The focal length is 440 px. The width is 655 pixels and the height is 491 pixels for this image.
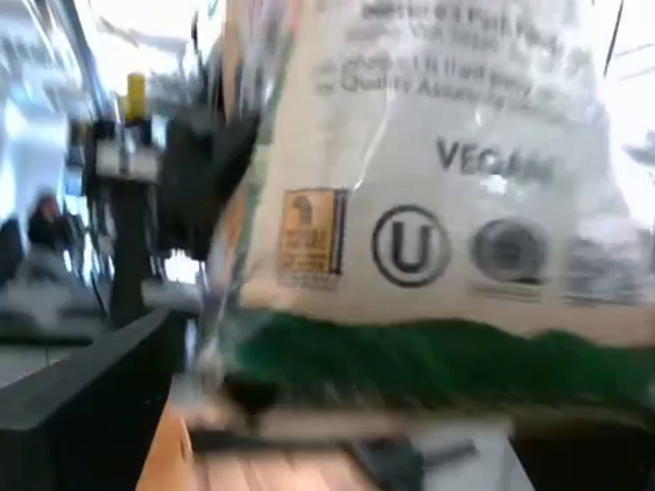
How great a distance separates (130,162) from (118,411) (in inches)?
8.43

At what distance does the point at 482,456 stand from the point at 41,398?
3.148 m

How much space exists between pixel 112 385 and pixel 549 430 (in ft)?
0.254

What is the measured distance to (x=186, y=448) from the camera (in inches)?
22.54

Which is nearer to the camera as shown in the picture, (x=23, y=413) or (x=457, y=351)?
(x=23, y=413)

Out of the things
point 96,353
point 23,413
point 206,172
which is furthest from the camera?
point 206,172

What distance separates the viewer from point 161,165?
249 millimetres

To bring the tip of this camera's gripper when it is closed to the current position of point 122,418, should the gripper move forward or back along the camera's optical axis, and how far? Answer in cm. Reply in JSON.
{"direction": "back", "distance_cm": 3.5}

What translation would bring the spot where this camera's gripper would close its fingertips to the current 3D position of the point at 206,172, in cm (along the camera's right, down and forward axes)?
(-6.7, -5.9, 13.1)

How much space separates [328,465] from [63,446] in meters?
0.694

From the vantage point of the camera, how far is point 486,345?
89mm

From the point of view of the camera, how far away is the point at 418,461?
67.0 cm

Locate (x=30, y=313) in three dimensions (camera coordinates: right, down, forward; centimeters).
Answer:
(-71.8, 16.4, 100.7)

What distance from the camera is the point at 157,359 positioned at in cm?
8.9

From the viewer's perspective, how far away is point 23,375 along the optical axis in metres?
0.938

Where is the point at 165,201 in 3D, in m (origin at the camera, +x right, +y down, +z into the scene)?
(-0.093, -0.025, 0.247)

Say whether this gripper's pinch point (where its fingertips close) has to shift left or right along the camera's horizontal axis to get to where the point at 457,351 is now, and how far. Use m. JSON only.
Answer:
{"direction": "right", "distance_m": 0.025}

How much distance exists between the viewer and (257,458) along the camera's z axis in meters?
0.660

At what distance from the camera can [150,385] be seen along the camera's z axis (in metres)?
0.086

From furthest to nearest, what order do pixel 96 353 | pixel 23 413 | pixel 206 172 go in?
pixel 206 172 > pixel 96 353 > pixel 23 413

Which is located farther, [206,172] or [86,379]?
[206,172]

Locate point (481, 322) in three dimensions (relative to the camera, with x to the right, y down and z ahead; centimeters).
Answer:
(3.0, 1.5, 8.9)

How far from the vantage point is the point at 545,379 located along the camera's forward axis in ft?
0.269

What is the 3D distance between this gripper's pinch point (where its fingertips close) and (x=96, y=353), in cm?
5.4

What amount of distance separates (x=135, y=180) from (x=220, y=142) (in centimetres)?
5.9

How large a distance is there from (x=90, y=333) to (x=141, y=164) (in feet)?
2.935

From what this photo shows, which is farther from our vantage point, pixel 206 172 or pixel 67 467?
pixel 206 172
